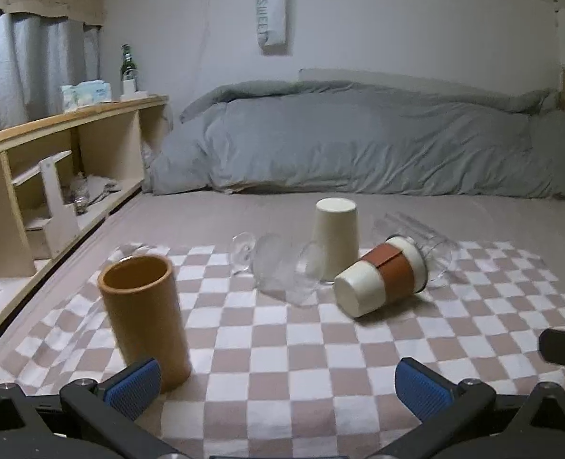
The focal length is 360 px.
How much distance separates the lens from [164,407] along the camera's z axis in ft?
0.924

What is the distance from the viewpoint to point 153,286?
0.265m

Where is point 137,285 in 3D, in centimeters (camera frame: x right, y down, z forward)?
(-13.4, 4.9, 30.7)

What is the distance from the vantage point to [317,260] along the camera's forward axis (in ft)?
1.503

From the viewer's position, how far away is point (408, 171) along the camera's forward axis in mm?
1101

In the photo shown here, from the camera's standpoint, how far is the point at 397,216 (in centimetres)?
52.1

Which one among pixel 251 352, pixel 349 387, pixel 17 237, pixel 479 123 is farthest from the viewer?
pixel 479 123

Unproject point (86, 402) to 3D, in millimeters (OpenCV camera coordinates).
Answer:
(-52, 44, 75)

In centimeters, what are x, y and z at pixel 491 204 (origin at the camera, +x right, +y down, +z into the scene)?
(68.3, -10.3, 102.5)

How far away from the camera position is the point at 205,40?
1289 mm

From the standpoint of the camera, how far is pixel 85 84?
3.090 feet

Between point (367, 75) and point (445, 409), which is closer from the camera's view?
point (445, 409)

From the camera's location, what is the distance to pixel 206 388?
30.5cm

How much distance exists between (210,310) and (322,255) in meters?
0.161

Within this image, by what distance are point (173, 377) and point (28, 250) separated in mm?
447

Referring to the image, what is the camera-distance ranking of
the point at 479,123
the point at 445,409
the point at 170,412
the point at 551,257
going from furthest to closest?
the point at 479,123 > the point at 551,257 > the point at 170,412 > the point at 445,409

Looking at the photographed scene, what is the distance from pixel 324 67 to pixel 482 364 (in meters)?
1.305

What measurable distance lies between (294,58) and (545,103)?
3.942ft

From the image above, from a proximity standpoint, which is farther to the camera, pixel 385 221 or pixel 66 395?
pixel 385 221

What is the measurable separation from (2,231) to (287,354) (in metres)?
0.557

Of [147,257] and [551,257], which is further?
[551,257]

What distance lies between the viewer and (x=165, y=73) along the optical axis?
4.372ft

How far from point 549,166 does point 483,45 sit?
621 millimetres
